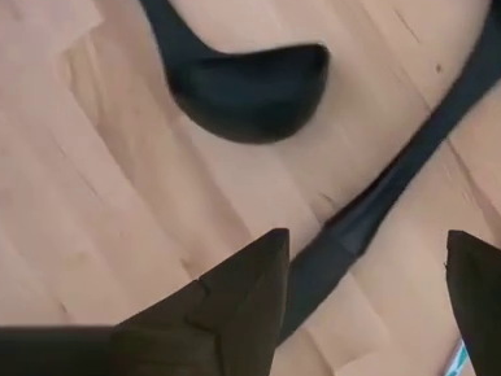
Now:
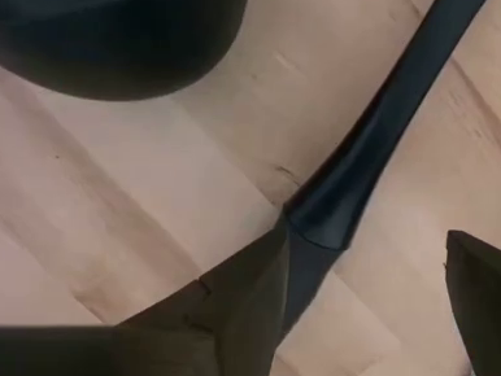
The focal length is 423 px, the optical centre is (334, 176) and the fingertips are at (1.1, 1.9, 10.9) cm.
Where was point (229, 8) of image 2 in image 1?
[313, 104]
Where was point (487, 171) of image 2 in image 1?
[468, 222]
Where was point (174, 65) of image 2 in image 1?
[274, 130]
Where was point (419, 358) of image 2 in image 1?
[407, 352]
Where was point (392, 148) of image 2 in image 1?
[400, 193]
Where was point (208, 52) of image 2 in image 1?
[294, 125]
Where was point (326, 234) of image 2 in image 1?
[349, 241]
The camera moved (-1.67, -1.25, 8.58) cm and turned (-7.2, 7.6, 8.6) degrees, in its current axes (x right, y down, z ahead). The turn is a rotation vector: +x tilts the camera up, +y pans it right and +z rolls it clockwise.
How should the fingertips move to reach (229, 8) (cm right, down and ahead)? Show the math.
Match in image 1: (313, 104)
Lens distortion: small
With the camera's turn undone = (313, 104) rotated by (7.2, -7.6, -8.6) degrees = (239, 55)
Disparity in y = 55 − 8 = 47 px
Pixels from centre = 55 − 176 = -121 px
Depth = (focal length × move down − pixels from centre × move ahead) / disparity = (423 × (-1.25) − (-121) × 8.58) / 47 = (-528.75 − (-1038.18)) / 47 = 509.43 / 47 = 10.8 cm
Right of the camera = (x − centre x) × depth / focal length = (229 − 334) × 10.8 / 423 = -2.7 cm
Down from the camera = (y − centre y) × depth / focal length = (8 − 176) × 10.8 / 423 = -4.3 cm
Offset = (right, down, depth) − fingertips = (-2.7, -4.3, 10.8) − (1.1, 1.9, 10.9) = (-3.8, -6.2, -0.1) cm
Would closing now pinch that exact spot? no
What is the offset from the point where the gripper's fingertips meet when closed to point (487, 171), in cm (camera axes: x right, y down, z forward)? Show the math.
Match in image 1: (468, 222)
Lens distortion: small
With the camera's turn undone = (468, 222) rotated by (7.2, -7.6, -8.6) degrees = (409, 152)
Disparity in x = 409 − 487 = -78 px
Pixels from centre = 409 − 334 = 75 px
Depth = (focal length × move right − pixels from centre × move ahead) / disparity = (423 × (-1.67) − 75 × 8.58) / (-78) = (-706.41 − 643.5) / (-78) = -1349.91 / (-78) = 17.3 cm
Right of the camera = (x − centre x) × depth / focal length = (487 − 334) × 17.3 / 423 = 6.3 cm
Down from the camera = (y − centre y) × depth / focal length = (171 − 176) × 17.3 / 423 = -0.2 cm
Offset = (right, down, depth) − fingertips = (6.3, -0.2, 17.3) − (1.1, 1.9, 10.9) = (5.2, -2.1, 6.4) cm
Would closing now pinch that exact spot? no
